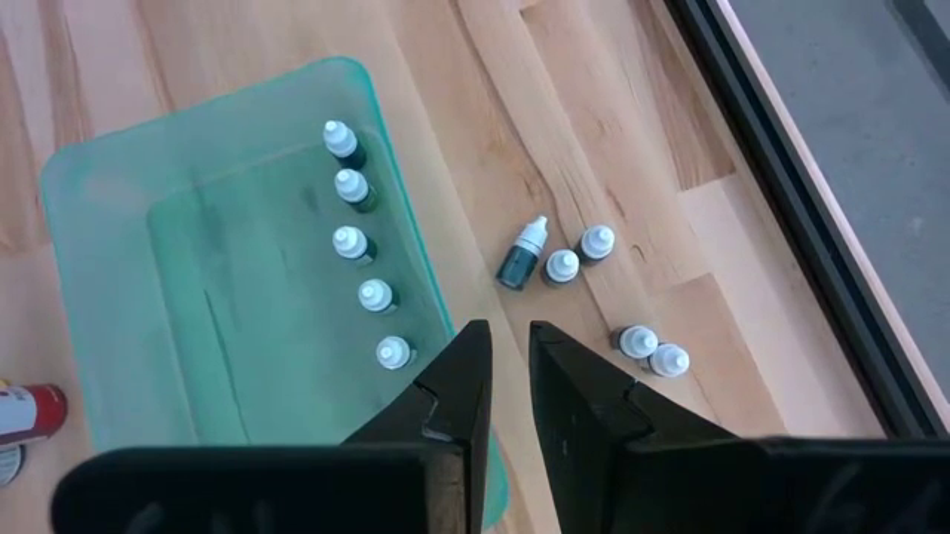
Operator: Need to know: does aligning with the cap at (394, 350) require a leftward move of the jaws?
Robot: Yep
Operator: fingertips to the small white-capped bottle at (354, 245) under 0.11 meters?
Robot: Nope
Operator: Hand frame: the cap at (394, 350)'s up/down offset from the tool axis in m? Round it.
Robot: Down by 0.08 meters
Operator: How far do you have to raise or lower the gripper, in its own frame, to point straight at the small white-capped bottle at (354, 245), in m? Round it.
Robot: Down by 0.03 meters
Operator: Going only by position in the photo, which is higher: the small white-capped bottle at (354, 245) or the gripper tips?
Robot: The small white-capped bottle at (354, 245)
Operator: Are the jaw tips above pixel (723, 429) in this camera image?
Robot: Yep
